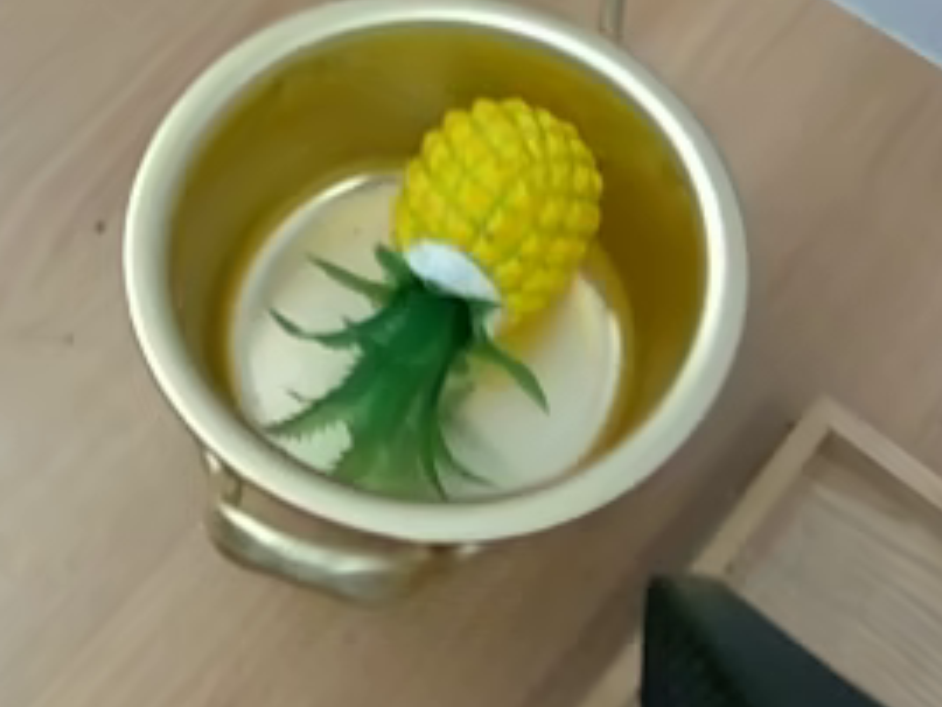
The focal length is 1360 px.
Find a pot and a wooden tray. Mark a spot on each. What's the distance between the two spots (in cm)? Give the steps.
Pot: pixel (320, 103), depth ≈ 41.4 cm
Wooden tray: pixel (849, 540), depth ≈ 39.3 cm
Gap in the image plane ≈ 20.2 cm
Depth gap = 41.4 − 39.3 = 2.1 cm
Total distance = √(gap in the image plane² + depth gap²) = √(20.2² + 2.1²) = 20.3 cm
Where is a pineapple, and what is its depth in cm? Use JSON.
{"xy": [499, 190], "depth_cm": 38.6}
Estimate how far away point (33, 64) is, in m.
0.471
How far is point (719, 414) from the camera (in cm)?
42.0
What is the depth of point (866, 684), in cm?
37.4
